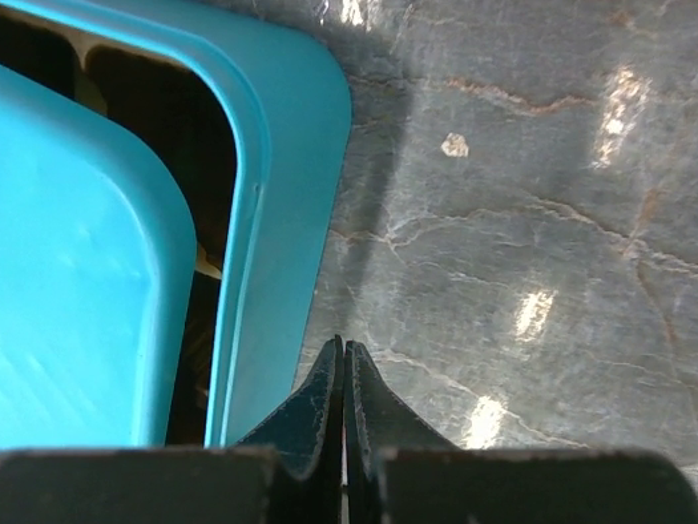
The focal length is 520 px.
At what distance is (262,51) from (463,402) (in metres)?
0.131

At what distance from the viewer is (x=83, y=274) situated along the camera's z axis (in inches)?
4.50

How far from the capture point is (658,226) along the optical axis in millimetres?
138

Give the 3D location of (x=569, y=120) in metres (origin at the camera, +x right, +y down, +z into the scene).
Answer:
(0.057, -0.037, 0.135)

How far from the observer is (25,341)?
13.2cm

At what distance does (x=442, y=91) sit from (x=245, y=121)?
0.209 ft

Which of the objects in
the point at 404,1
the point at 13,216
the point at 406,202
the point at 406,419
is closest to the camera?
the point at 406,419

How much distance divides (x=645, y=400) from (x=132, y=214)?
0.512ft

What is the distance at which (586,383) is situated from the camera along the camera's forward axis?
164mm

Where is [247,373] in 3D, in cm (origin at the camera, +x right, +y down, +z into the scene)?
(-2.8, 3.1, 14.6)

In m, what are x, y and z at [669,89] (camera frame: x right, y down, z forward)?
(0.077, -0.042, 0.125)

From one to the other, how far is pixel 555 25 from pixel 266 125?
77 millimetres

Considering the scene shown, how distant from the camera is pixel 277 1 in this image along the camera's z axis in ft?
0.486

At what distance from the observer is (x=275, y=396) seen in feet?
0.606

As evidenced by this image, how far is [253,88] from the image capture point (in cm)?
10.5

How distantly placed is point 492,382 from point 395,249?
5.7cm

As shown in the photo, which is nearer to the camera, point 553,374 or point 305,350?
point 553,374

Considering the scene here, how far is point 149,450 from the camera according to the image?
34mm

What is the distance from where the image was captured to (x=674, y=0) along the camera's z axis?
11.8cm

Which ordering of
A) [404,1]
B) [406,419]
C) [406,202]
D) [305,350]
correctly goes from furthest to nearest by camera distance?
1. [305,350]
2. [406,202]
3. [404,1]
4. [406,419]

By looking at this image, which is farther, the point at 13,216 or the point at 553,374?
the point at 553,374

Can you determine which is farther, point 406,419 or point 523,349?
point 523,349

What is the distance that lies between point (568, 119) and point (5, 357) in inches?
6.40
